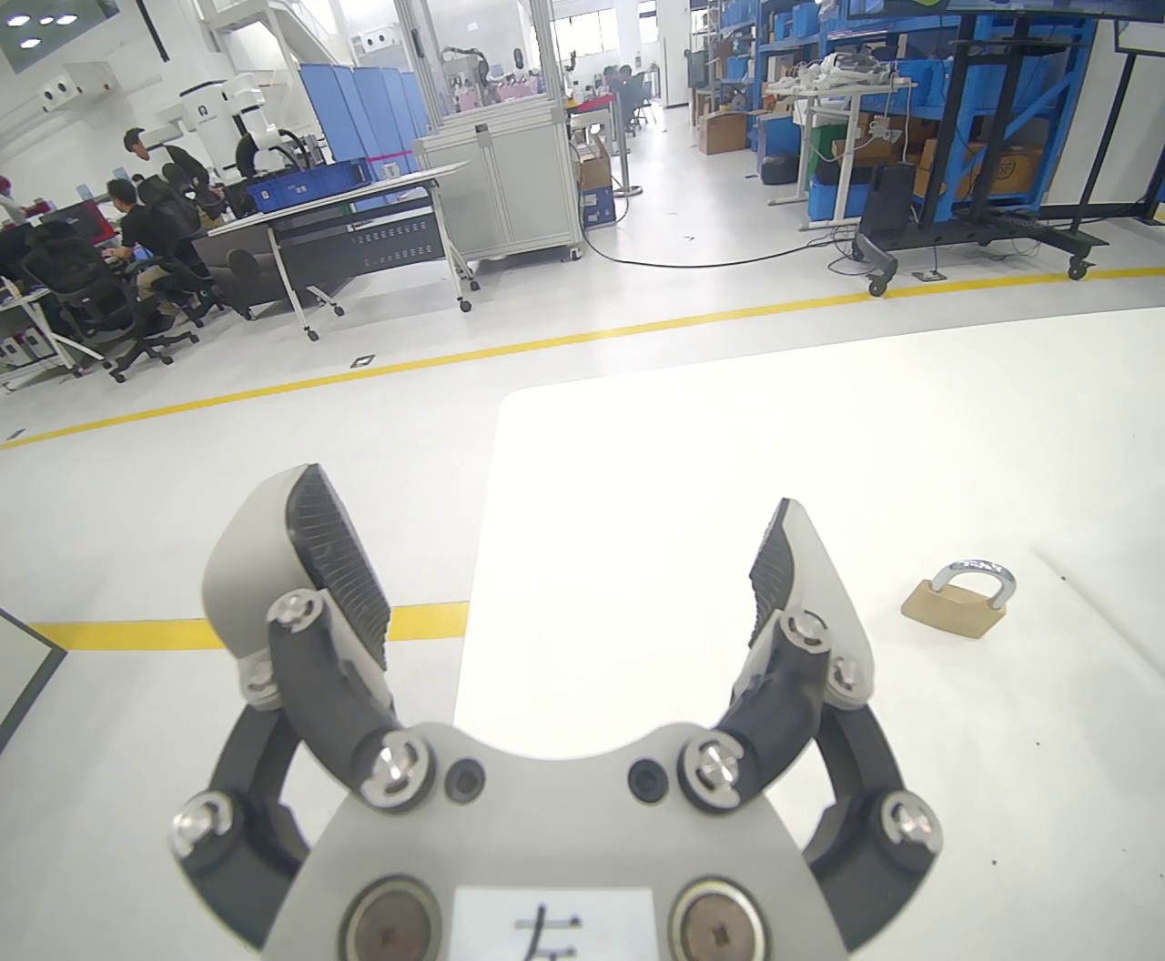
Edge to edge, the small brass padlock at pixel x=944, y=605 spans 4.6cm.
